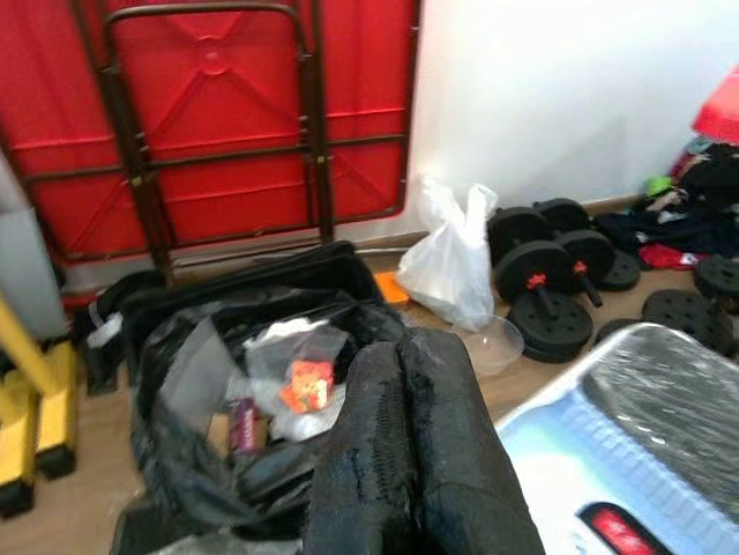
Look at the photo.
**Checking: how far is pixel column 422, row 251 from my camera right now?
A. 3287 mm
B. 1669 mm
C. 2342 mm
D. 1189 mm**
D.

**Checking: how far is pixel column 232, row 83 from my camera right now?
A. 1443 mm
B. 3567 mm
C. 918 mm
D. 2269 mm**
C.

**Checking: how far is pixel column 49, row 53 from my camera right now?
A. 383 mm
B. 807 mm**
B.

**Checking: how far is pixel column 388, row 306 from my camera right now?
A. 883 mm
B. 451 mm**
A.

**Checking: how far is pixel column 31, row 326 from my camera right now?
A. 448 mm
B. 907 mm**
B.

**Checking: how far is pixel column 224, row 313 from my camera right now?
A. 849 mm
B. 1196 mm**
A.

